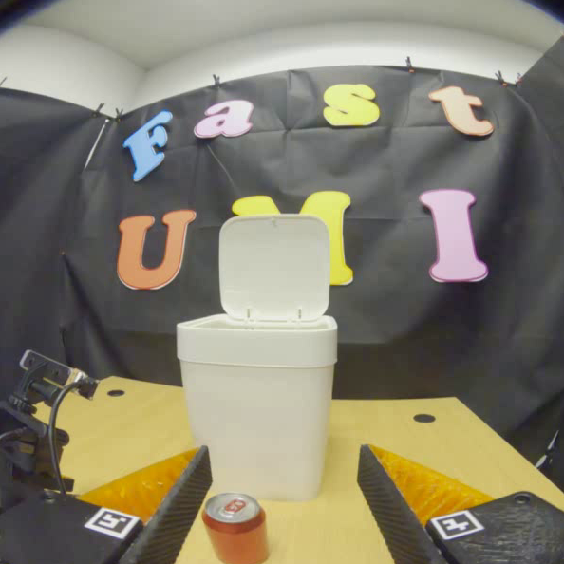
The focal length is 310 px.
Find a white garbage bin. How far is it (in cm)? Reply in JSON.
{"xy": [259, 413], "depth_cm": 35.8}
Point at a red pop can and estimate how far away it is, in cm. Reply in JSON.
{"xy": [235, 530], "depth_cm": 22.0}
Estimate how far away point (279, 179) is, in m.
0.846
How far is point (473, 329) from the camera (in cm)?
72.8
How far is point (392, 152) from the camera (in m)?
0.760
